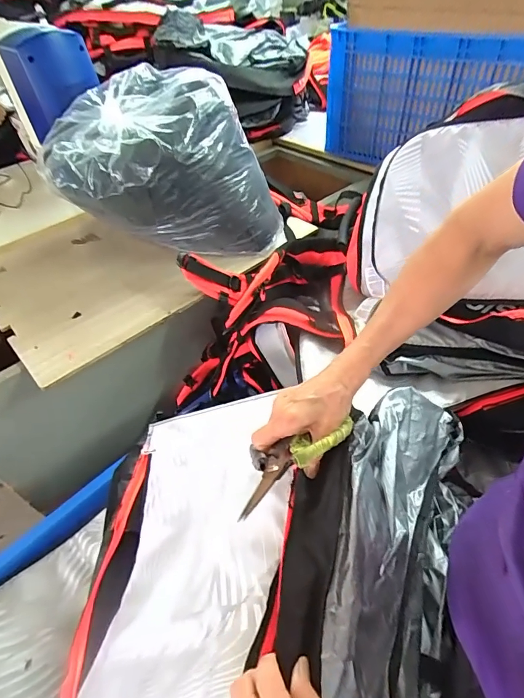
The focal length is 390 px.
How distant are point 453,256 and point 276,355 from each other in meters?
0.460

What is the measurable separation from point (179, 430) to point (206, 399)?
303 mm

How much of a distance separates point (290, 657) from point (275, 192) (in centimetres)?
95.4

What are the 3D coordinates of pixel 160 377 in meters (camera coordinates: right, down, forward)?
(-0.252, 0.071, 0.971)

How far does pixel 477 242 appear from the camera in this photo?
1.195 feet

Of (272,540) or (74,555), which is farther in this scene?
(74,555)

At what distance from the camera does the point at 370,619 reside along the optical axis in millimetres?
370

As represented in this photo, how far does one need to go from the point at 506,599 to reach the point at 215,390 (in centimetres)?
63.5

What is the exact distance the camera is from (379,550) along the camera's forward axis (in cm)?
37.9

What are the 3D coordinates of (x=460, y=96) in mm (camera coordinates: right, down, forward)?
(456, -581, 897)

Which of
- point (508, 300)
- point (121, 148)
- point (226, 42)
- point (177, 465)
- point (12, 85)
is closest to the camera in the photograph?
point (177, 465)

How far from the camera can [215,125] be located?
0.723 metres

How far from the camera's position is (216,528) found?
46.6 centimetres

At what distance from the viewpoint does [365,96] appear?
1016 mm

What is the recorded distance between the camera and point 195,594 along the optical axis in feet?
1.419

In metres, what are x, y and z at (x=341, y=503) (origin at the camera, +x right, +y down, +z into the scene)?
(0.077, 0.150, 0.378)

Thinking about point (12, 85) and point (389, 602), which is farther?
point (12, 85)

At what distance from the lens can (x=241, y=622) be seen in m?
0.355

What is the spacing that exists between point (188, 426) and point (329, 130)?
38.24 inches

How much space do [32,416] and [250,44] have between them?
1.240 m

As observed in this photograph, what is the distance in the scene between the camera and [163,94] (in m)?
0.768

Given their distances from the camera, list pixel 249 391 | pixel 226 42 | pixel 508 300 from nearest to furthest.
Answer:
pixel 508 300 → pixel 249 391 → pixel 226 42

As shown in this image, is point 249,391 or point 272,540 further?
point 249,391
